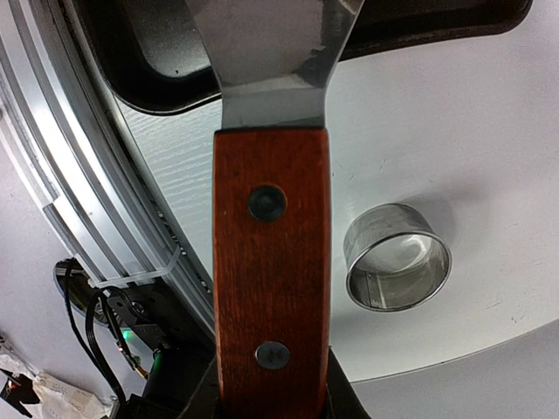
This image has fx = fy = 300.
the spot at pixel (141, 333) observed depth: 250 millimeters
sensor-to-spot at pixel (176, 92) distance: 152 millimeters
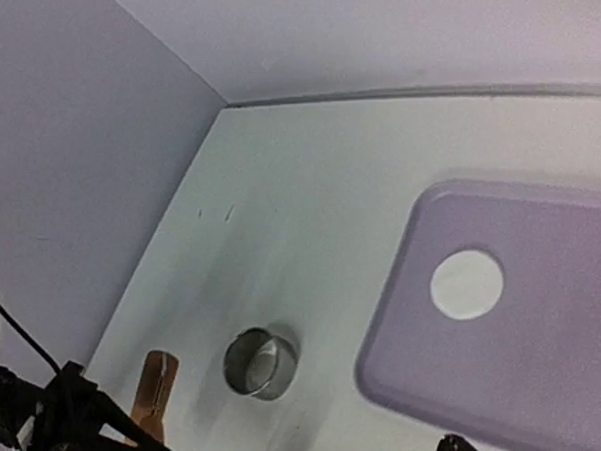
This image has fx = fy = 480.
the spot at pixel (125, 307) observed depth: 683 millimeters
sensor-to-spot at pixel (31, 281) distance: 605 millimeters
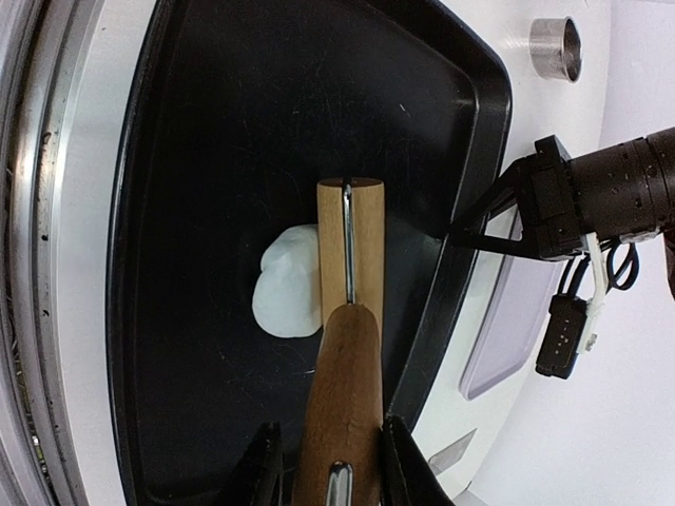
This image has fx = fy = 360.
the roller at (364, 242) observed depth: 155 millimeters
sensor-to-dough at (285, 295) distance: 170 millimeters
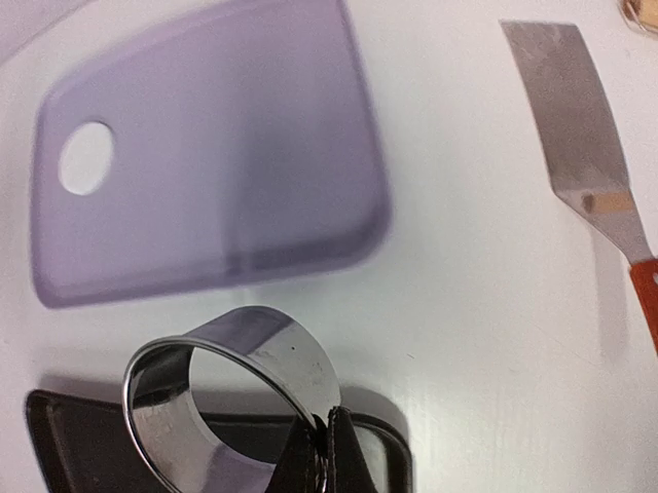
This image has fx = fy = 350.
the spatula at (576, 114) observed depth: 189 millimeters
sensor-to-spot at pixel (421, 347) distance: 199 millimeters
